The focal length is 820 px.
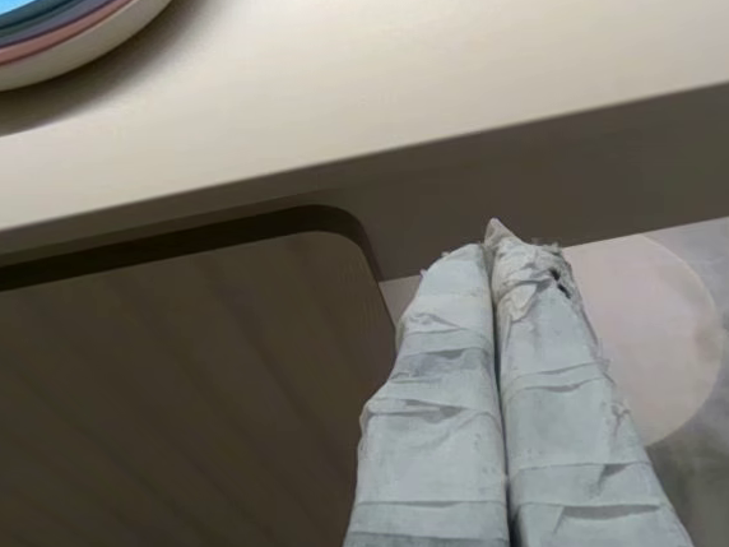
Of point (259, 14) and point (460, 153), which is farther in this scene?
point (259, 14)

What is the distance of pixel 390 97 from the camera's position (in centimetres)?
34.9

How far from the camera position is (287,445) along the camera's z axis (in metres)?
0.525

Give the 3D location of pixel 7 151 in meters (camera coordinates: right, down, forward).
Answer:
(-0.164, -0.056, 0.388)

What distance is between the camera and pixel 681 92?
0.313m

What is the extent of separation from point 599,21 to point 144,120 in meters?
0.206

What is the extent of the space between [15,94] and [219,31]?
0.344ft

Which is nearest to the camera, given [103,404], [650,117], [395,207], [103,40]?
[650,117]

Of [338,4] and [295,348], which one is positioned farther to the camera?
[295,348]

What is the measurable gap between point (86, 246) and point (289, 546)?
39.3cm

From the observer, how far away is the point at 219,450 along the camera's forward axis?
52.6cm

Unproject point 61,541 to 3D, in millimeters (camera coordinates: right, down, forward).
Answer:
(-238, 212, 646)

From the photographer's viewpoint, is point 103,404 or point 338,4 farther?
point 103,404

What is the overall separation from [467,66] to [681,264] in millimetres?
477

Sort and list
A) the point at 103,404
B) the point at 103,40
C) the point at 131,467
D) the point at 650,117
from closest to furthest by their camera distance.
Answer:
the point at 650,117 < the point at 103,40 < the point at 103,404 < the point at 131,467

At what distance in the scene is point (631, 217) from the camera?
1.277 ft

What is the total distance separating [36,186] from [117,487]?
0.899ft

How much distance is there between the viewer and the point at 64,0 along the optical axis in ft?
1.238

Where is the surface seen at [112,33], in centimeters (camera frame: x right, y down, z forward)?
(-11.8, -11.3, 39.8)

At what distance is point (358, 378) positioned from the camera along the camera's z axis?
46.4 centimetres

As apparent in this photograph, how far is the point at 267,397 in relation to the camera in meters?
0.471

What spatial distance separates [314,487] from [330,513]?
5.8cm

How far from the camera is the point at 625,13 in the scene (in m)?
0.347
